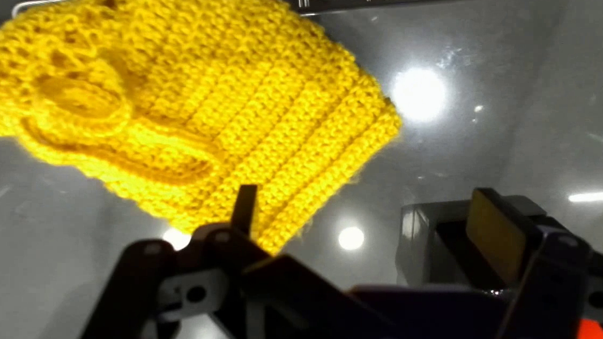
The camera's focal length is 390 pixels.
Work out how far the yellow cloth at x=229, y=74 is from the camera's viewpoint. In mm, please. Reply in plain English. The range from the camera to the yellow cloth at x=229, y=74 is 229 millimeters.
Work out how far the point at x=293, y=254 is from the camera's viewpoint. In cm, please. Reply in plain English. The camera is separated from the point at x=293, y=254 by 32.3 centimeters.
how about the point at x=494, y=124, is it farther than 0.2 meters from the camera Yep
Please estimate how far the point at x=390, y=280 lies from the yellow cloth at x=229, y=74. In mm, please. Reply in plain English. The actual distance between the point at x=390, y=280 and the yellow cloth at x=229, y=74 is close to 222 millimeters.
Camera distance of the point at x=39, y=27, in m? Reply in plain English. The estimated depth of the point at x=39, y=27 from the camera is 0.207 meters.
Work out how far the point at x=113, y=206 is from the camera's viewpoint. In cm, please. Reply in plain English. The camera sees the point at x=113, y=206 at a depth of 29.5 centimeters.
